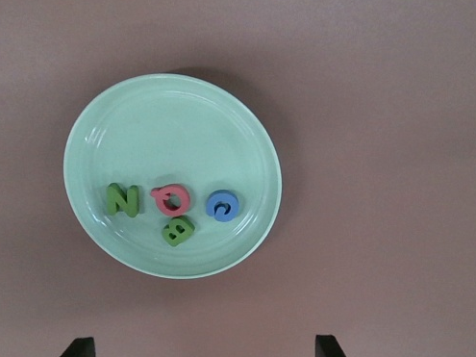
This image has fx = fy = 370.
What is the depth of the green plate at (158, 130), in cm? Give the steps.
Physical span ~ 19.6 cm
Opposite edges: (95, 98), (250, 254)
Apparent span = sqrt((250 - 95)**2 + (254 - 98)**2) = 220 px
Depth = focal length * physical span / apparent span = 370 * 19.6 / 220 = 33.0 cm
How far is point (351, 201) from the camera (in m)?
0.36
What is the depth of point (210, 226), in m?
0.38
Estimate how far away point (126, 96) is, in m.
0.32
